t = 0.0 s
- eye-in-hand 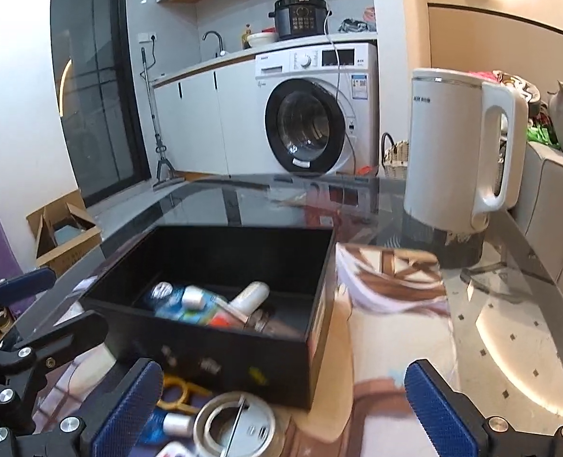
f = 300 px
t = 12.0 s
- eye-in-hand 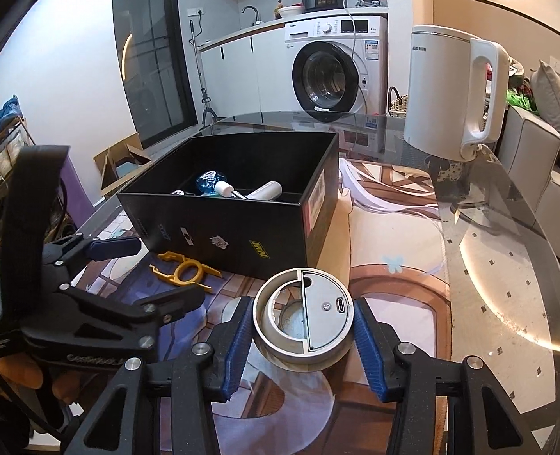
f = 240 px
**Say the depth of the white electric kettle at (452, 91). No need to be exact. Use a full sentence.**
The white electric kettle at (452, 91) appears at a camera distance of 0.24 metres.

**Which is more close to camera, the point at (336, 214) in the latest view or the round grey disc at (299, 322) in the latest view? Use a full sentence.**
The nearer to the camera, of the point at (336, 214) in the latest view and the round grey disc at (299, 322) in the latest view, is the round grey disc at (299, 322) in the latest view.

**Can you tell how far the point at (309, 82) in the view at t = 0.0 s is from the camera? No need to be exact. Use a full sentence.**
By my estimate, the point at (309, 82) in the view at t = 0.0 s is 1.15 metres from the camera.

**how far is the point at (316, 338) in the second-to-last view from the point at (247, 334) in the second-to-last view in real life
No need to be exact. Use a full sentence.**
Going straight from the point at (247, 334) in the second-to-last view to the point at (316, 338) in the second-to-last view covers 0.04 metres.

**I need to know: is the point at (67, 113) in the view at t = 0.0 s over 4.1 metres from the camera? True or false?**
false

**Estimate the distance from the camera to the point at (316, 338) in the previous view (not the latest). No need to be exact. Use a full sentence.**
The camera is separated from the point at (316, 338) in the previous view (not the latest) by 0.16 metres.

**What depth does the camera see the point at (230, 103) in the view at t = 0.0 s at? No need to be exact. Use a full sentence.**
The point at (230, 103) in the view at t = 0.0 s has a depth from the camera of 1.66 metres.

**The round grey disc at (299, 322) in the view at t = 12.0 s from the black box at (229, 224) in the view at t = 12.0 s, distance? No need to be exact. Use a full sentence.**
The round grey disc at (299, 322) in the view at t = 12.0 s and the black box at (229, 224) in the view at t = 12.0 s sit about 0.07 metres from each other.

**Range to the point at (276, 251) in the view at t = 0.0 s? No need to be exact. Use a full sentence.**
The camera is separated from the point at (276, 251) in the view at t = 0.0 s by 0.25 metres.

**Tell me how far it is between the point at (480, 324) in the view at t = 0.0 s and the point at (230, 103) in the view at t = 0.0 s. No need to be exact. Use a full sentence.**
From the point at (480, 324) in the view at t = 0.0 s to the point at (230, 103) in the view at t = 0.0 s it is 1.74 metres.

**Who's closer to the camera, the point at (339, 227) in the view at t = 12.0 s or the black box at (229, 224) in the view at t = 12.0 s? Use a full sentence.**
Measured from the camera, the closer of the point at (339, 227) in the view at t = 12.0 s and the black box at (229, 224) in the view at t = 12.0 s is the black box at (229, 224) in the view at t = 12.0 s.

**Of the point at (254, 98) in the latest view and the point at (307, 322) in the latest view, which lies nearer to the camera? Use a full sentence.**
Comparing how far the point at (254, 98) in the latest view and the point at (307, 322) in the latest view are from the camera, the nearer is the point at (307, 322) in the latest view.

